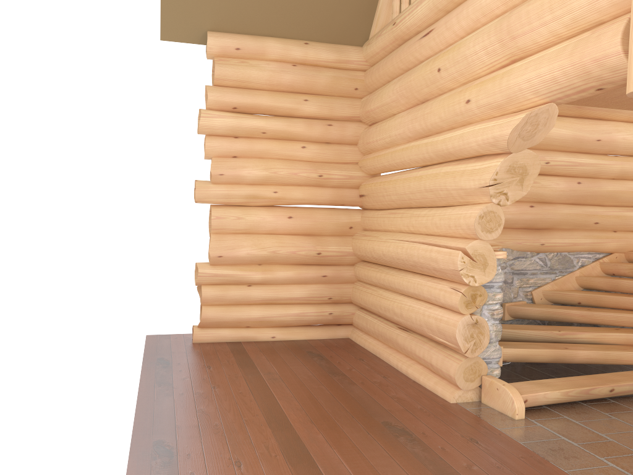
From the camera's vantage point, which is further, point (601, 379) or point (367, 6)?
point (367, 6)

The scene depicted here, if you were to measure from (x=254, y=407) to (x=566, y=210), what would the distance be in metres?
4.70

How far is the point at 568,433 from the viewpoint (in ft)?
15.5

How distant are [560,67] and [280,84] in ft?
15.0

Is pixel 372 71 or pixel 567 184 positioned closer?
pixel 567 184

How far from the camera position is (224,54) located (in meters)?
7.67

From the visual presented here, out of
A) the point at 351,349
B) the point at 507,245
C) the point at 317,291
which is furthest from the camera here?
the point at 317,291

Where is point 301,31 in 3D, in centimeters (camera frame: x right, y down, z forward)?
(-22, -297, 791)

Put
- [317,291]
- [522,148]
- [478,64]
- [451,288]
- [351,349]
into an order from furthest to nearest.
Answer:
[317,291], [351,349], [451,288], [478,64], [522,148]

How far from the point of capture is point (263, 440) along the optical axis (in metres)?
4.41

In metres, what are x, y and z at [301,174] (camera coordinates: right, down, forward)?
(-0.22, -0.92, 8.00)

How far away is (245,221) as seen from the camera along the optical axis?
7.89 meters

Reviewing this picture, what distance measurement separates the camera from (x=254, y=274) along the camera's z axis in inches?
312

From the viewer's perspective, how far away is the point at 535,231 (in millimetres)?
7098

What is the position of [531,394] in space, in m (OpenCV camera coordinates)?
(2.01, 1.47, 5.14)

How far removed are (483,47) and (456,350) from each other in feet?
9.68

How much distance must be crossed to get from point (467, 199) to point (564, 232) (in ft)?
7.87

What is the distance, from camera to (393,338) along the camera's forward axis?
690cm

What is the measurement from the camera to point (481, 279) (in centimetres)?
539

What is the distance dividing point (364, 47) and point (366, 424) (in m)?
5.57

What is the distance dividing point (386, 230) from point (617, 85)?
13.2ft

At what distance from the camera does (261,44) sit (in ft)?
25.4

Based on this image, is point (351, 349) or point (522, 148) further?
point (351, 349)
